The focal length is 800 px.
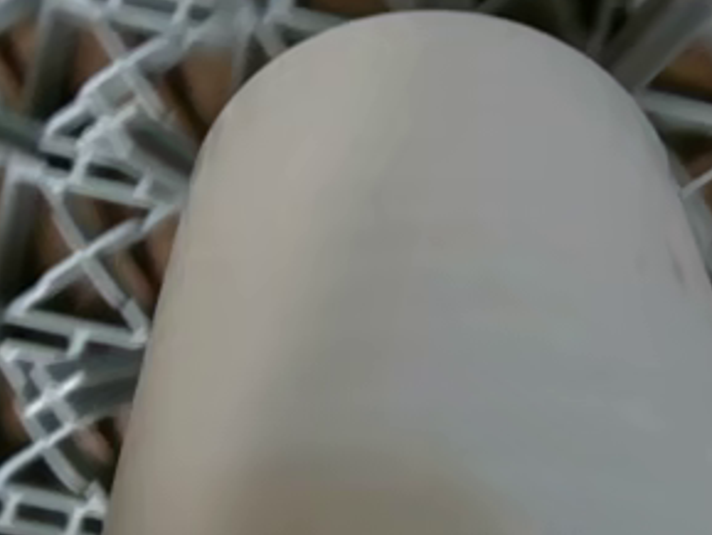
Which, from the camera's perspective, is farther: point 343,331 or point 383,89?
point 383,89

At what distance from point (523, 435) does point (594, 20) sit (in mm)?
211

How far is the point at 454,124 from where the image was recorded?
8.9 cm

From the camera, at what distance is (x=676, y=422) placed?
6.9 cm

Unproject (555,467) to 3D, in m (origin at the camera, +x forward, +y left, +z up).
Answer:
(0.062, -0.016, -0.016)

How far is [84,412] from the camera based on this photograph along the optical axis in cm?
16.7

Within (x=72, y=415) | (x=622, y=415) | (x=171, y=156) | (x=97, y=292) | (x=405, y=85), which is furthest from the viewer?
(x=97, y=292)

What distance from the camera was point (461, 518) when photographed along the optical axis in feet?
0.19

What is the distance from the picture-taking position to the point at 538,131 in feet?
0.29

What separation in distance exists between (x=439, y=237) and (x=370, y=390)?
0.060ft

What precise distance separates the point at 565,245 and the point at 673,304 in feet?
0.04

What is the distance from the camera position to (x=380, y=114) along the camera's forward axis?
0.09 metres

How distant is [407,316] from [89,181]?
193mm

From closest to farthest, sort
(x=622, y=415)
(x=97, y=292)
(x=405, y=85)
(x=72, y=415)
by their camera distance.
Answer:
1. (x=622, y=415)
2. (x=405, y=85)
3. (x=72, y=415)
4. (x=97, y=292)

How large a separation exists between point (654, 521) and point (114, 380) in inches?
5.52

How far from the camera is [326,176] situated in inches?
3.41

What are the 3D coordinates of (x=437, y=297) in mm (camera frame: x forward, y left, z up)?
(73, -8, -3)

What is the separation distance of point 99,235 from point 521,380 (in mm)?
202

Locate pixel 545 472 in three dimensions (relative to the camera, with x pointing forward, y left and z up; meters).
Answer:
(0.062, -0.015, -0.016)

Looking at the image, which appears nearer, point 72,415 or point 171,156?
point 72,415

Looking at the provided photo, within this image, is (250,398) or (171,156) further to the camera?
(171,156)

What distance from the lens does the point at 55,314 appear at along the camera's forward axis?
243 millimetres

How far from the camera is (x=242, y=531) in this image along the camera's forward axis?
63 mm
